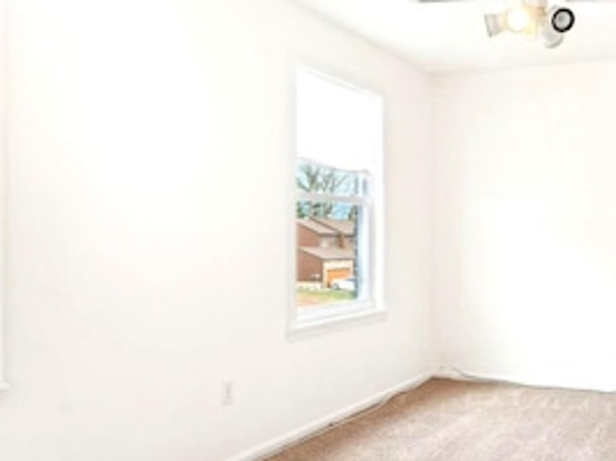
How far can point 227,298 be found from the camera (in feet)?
12.9

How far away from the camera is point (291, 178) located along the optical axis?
4383 millimetres

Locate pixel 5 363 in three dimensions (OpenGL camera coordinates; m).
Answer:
(-1.01, -0.45, -2.87)

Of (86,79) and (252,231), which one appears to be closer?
(86,79)

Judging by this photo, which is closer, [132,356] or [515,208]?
[132,356]

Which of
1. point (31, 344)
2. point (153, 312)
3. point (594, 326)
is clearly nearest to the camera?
point (31, 344)

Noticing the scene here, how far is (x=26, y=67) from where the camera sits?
2.92 metres

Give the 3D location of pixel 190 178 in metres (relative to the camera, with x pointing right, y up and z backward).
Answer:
(-0.52, 0.25, -3.69)

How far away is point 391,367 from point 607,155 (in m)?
2.23

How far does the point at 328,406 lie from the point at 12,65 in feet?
9.04

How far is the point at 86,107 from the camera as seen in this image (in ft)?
10.3

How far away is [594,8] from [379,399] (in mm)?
2913

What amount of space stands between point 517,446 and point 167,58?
8.91 feet

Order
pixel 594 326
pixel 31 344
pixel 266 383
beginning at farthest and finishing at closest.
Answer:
pixel 594 326, pixel 266 383, pixel 31 344

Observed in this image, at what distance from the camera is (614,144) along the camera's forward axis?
17.7 ft

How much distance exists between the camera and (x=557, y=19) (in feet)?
10.2

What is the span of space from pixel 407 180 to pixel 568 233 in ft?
4.25

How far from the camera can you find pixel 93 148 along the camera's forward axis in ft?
10.5

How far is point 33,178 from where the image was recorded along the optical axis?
2.96 meters

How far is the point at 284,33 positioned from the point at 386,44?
3.79 feet

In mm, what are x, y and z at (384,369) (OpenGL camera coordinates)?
(553, -973, -5413)

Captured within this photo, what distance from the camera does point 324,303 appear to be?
4.96 metres

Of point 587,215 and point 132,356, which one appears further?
point 587,215
